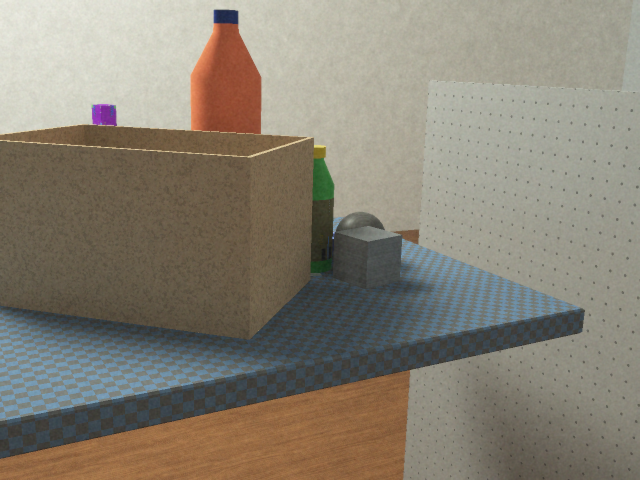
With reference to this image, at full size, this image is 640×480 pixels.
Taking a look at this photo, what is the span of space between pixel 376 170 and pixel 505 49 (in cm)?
133.6

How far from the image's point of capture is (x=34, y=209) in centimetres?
69.1

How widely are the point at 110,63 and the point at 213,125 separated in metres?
3.441

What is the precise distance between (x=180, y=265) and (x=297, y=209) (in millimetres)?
161

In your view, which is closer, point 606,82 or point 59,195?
point 59,195

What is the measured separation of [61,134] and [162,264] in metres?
0.273

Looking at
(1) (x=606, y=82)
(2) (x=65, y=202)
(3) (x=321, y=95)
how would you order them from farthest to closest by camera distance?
(1) (x=606, y=82), (3) (x=321, y=95), (2) (x=65, y=202)

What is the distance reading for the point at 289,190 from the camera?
0.735 m

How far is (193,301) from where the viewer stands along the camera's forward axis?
26.24 inches

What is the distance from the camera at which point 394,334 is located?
2.247 feet

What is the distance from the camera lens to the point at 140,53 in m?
4.070

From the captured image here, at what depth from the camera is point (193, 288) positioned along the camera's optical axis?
66.3cm

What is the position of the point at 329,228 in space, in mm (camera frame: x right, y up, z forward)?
(12, 14, 873)

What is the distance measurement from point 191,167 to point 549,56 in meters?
5.223

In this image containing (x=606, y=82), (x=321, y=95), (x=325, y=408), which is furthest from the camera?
(x=606, y=82)

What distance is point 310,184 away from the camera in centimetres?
81.0

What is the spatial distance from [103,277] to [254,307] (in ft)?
0.502

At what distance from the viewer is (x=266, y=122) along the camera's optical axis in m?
4.495

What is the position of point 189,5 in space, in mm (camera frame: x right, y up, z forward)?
(-760, 1366, 4126)

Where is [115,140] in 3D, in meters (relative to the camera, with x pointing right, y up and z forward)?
(-0.251, 0.122, 0.870)

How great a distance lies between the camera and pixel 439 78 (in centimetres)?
497.0

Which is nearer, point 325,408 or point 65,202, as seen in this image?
point 65,202

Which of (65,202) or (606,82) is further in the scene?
(606,82)
